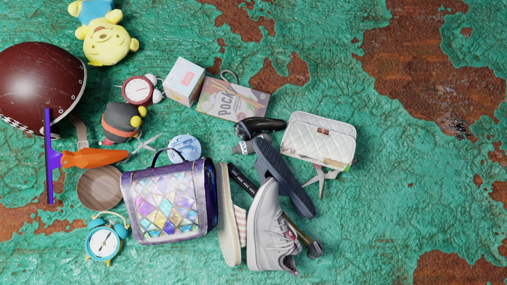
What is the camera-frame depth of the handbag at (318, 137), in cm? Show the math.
Opposite edges: (284, 132), (355, 150)
Actual size across the line of sight ≈ 19.9 cm
Size in the image = √((355 - 284)² + (150 - 132)²) = 73 px
Focal length ≈ 360 px
Distance = focal length × actual size / size in the image = 360 × 19.9 / 73 = 98.1 cm
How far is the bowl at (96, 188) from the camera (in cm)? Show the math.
Opposite edges: (99, 166), (99, 211)
Actual size across the line of sight ≈ 11.4 cm
Size in the image = 211 - 166 = 45 px
Distance = focal length × actual size / size in the image = 360 × 11.4 / 45 = 91.2 cm
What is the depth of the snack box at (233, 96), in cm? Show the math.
Opposite edges: (200, 93), (265, 113)
Actual size across the line of sight ≈ 19.1 cm
Size in the image = √((265 - 200)² + (113 - 93)²) = 68 px
Distance = focal length × actual size / size in the image = 360 × 19.1 / 68 = 101.1 cm
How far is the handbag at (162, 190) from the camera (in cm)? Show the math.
Opposite edges: (123, 196), (217, 196)
Actual size across the line of sight ≈ 22.8 cm
Size in the image = 217 - 123 = 94 px
Distance = focal length × actual size / size in the image = 360 × 22.8 / 94 = 87.3 cm
